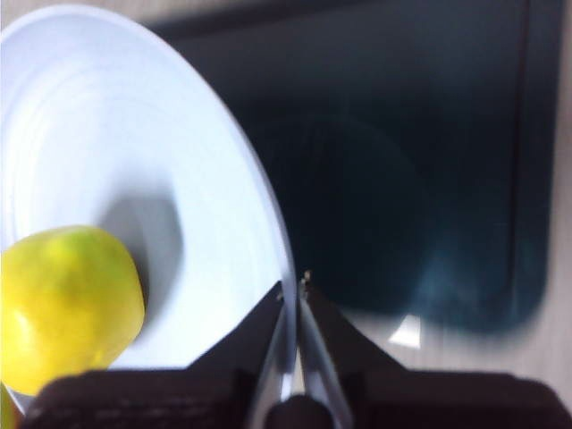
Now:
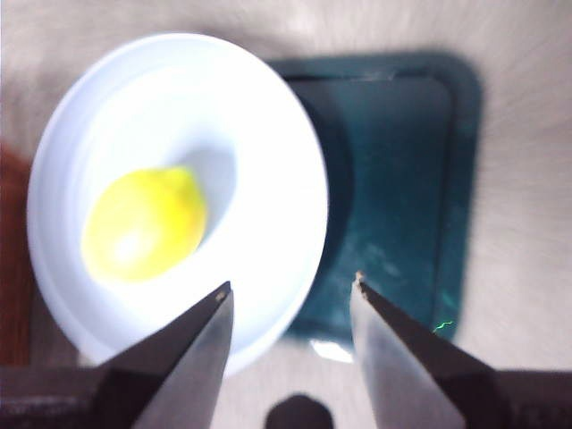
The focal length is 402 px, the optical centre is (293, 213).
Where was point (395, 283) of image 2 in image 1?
[446, 229]
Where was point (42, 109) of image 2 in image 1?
hidden
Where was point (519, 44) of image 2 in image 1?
out of view
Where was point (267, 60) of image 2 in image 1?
out of view
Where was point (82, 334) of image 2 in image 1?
hidden
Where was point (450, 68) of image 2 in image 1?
out of view
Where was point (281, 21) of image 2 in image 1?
out of view
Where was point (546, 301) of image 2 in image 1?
out of view
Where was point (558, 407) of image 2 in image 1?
on the gripper
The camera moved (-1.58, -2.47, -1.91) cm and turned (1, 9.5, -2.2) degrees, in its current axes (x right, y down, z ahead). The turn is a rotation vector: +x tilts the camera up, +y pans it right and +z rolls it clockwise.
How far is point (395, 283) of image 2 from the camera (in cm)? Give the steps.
Match in image 1: (446, 229)
Lens distortion: small
Without the rotation = (446, 229) rotated by (-1, -9.5, 2.2) degrees = (373, 239)
Shift in y = 239 − 283 = -44 px
Pixels from centre = 239 − 213 = 26 px
Depth = (focal length × move down − pixels from centre × move ahead) ÷ shift = (402 × (-2.47) − 26 × (-1.91)) ÷ (-44) = (-992.94 − (-49.66)) ÷ (-44) = -943.28 ÷ (-44) = 21.4 cm
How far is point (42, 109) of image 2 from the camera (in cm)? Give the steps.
Match in image 1: hidden, so can't triangulate
Depth ≈ 30.4 cm
